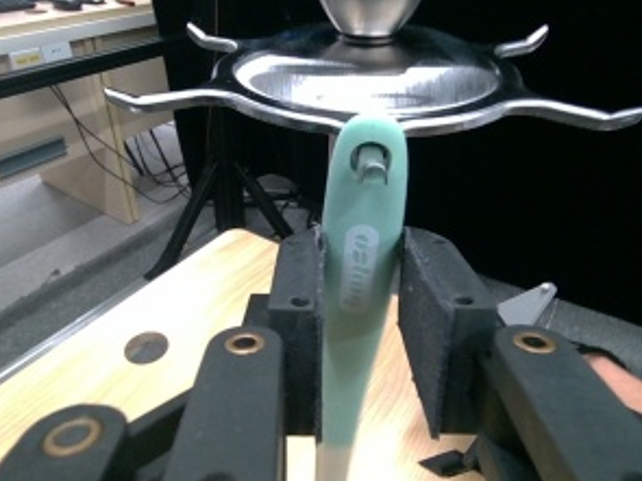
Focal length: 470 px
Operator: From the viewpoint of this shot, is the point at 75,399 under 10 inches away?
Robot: no
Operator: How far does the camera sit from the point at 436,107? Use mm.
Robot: 107 millimetres, roughly.
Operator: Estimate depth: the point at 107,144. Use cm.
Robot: Around 158.6 centimetres.
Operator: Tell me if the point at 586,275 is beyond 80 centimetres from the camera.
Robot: yes
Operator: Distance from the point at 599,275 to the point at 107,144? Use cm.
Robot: The distance is about 153.4 centimetres.
